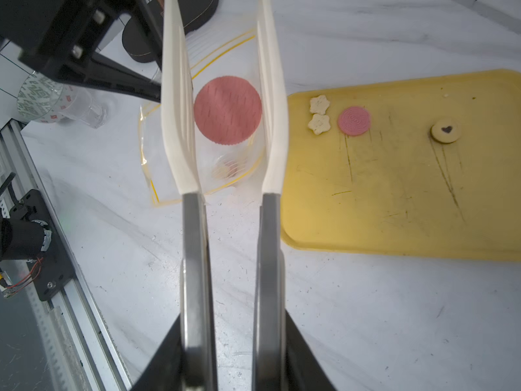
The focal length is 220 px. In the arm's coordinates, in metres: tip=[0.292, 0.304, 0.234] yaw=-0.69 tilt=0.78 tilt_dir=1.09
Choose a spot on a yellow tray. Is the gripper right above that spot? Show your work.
Yellow tray: pixel (384, 192)
Spot straight below the gripper: (235, 320)
Offset right in the image ≈ 0.159 m
Offset up in the image ≈ 0.113 m
Image right, in the arm's axes = (cos(yaw), sin(yaw)) = (cos(-0.69), sin(-0.69)) = (0.771, -0.637)
Image up, in the arm's axes = (-sin(yaw), cos(yaw)) = (0.637, 0.771)
Move = offset right × image right + offset up × image up = 0.159 × (0.771, -0.637) + 0.113 × (0.637, 0.771) = (0.195, -0.014) m
New position = tip + move = (0.292, 0.304) + (0.195, -0.014) = (0.487, 0.290) m
Length of the move = √(0.195² + (-0.014)²) = 0.196 m
Lined up (within 0.02 m)? 0.196 ≥ 0.02, so no
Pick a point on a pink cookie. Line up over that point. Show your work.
Pink cookie: pixel (354, 118)
Spot straight below the gripper: (235, 320)
Offset right in the image ≈ 0.134 m
Offset up in the image ≈ 0.217 m
Image right, in the arm's axes = (cos(yaw), sin(yaw)) = (cos(-0.69), sin(-0.69)) = (0.771, -0.637)
Image up, in the arm's axes = (-sin(yaw), cos(yaw)) = (0.637, 0.771)
Move = offset right × image right + offset up × image up = 0.134 × (0.771, -0.637) + 0.217 × (0.637, 0.771) = (0.242, 0.082) m
New position = tip + move = (0.292, 0.304) + (0.242, 0.082) = (0.534, 0.386) m
Length of the move = √(0.242² + 0.082²) = 0.256 m
Lined up to begin with (within 0.02 m)? 0.256 ≥ 0.02, so no
